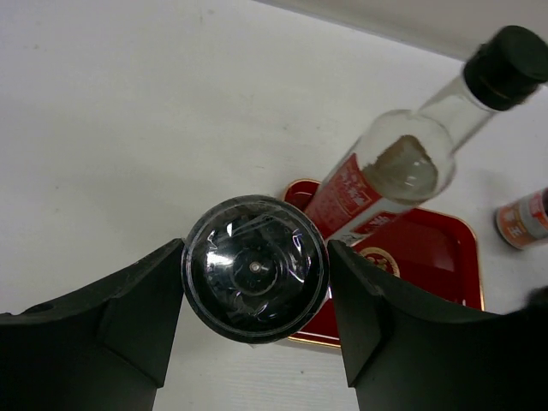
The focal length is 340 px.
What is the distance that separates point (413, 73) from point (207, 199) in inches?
14.82

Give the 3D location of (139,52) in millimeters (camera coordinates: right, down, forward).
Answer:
(-155, -192, 403)

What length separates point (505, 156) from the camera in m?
0.482

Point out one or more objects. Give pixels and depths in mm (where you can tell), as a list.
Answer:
- red tray (437, 258): 389 mm
- tall clear soy sauce bottle (385, 171)
- salt grinder (255, 268): 139 mm

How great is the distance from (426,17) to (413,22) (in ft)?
0.062

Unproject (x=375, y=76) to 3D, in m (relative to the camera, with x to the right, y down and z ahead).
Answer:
(0.156, -0.194, 0.481)

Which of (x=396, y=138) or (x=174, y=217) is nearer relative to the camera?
(x=396, y=138)

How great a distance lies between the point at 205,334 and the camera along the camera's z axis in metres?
0.304

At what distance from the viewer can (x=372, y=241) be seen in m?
0.377

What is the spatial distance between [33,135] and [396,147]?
13.60 inches

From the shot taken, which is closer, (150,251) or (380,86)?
(150,251)

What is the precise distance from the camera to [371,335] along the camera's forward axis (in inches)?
3.38

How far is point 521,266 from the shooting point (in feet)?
1.362

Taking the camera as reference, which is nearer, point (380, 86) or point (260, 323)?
point (260, 323)

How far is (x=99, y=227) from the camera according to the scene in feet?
1.043

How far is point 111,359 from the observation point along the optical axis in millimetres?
79

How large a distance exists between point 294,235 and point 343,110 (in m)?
0.344

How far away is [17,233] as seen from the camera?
0.984 ft
